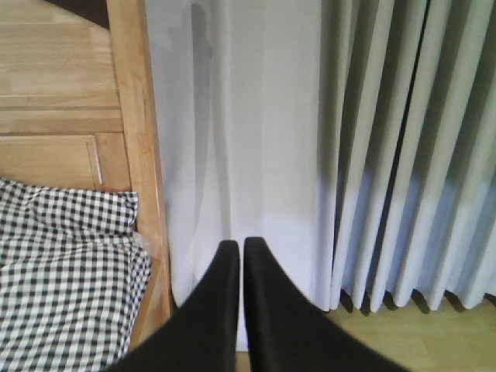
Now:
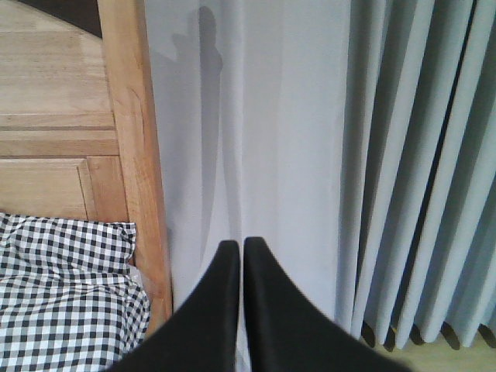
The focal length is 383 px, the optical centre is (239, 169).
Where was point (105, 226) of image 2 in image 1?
[111, 195]
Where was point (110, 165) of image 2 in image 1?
[115, 141]
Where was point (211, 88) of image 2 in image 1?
[202, 75]
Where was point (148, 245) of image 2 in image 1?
[148, 211]
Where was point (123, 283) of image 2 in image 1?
[127, 242]
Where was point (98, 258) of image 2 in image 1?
[105, 222]
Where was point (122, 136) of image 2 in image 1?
[126, 115]
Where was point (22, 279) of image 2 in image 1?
[41, 237]
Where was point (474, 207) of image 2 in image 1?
[436, 182]
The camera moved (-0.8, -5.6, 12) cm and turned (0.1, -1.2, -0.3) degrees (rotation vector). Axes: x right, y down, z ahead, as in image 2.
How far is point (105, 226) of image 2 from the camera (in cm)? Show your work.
Same point in image 1: (111, 195)
Lens distortion: small
With the camera's turn undone = (111, 195) rotated by (-0.1, 1.2, 0.3) degrees = (120, 195)
Disparity in y = 195 - 226 = -31 px
Pixels from centre = 195 - 169 = 26 px
Depth = (focal length * move down - pixels from centre * move ahead) / disparity = (383 * (-5.6) - 26 * 12) / (-31) = (-2144.8 - 312) / (-31) = -2456.8 / (-31) = 79.3 cm
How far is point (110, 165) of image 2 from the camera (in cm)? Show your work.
Same point in image 1: (115, 141)
Lens distortion: small
With the camera's turn undone = (115, 141) rotated by (-0.1, 1.2, 0.3) degrees = (124, 141)
Disparity in y = 141 - 165 = -24 px
Pixels from centre = 141 - 169 = -28 px
Depth = (focal length * move down - pixels from centre * move ahead) / disparity = (383 * (-5.6) - (-28) * 12) / (-24) = (-2144.8 - (-336)) / (-24) = -1808.8 / (-24) = 75.4 cm
